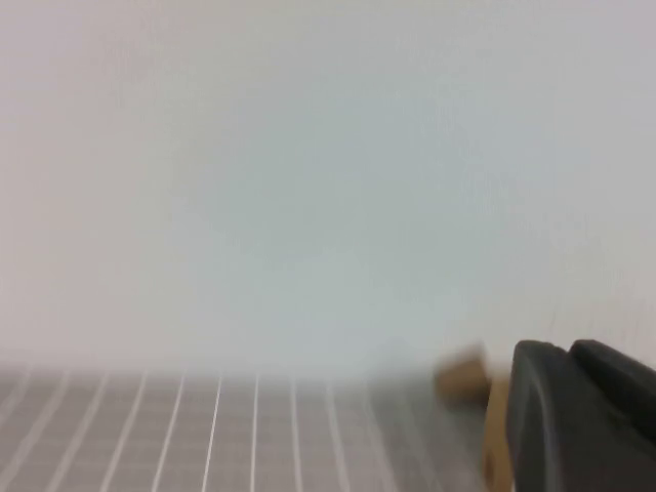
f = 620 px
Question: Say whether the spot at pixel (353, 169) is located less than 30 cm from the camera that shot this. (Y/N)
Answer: N.

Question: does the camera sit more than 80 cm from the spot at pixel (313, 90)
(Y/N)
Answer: N.

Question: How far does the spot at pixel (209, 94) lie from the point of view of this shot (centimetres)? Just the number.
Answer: 53.4

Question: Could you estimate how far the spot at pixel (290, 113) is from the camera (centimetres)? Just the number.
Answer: 54.7

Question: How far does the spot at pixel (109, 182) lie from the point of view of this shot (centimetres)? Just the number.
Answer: 55.7

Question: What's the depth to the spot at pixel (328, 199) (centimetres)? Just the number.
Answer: 58.4

